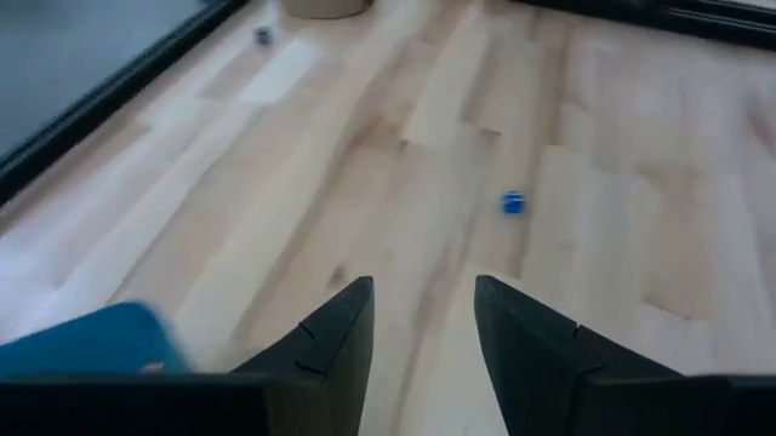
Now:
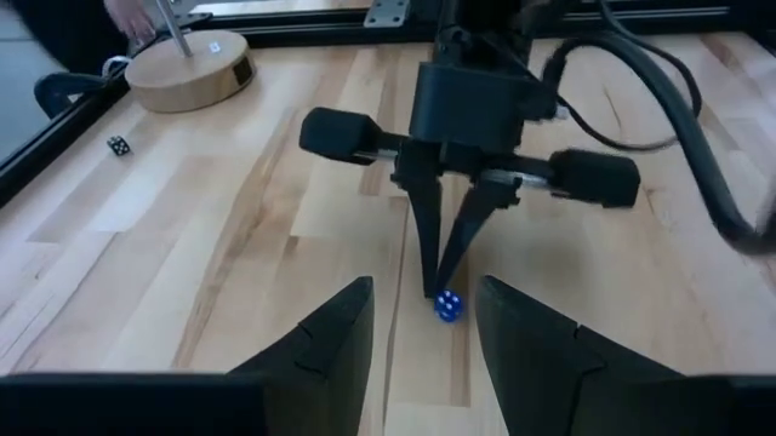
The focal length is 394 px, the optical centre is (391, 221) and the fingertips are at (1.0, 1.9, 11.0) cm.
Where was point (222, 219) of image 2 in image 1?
[347, 114]
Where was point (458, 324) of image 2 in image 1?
[520, 217]
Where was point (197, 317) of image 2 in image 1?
[320, 194]
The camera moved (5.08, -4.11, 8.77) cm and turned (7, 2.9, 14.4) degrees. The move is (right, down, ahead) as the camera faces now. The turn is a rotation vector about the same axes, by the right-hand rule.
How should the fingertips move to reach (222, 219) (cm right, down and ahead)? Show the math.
Match in image 1: (347, 114)
Lens distortion: small
Corrected for the turn = (347, 114) rotated by (-7, -2.9, -14.4) degrees = (309, 180)
Parallax in x = 309 - 222 = 87 px
Pixels from centre = 309 - 391 = -82 px
Depth = (focal length * move right - pixels from centre * move ahead) / parallax = (394 * 5.08 - (-82) * 8.77) / 87 = (2001.52 - (-719.14)) / 87 = 2720.66 / 87 = 31.3 cm
Right of the camera = (x - centre x) * depth / focal length = (222 - 391) * 31.3 / 394 = -13.4 cm
Down from the camera = (y - centre y) * depth / focal length = (219 - 221) * 31.3 / 394 = -0.2 cm
From the fingertips = (right, down, depth) - fingertips = (-13.4, -0.2, 31.3) - (1.0, 1.9, 11.0) = (-14.4, -2.1, 20.3) cm
If I closed now, would that point be between the fingertips? no
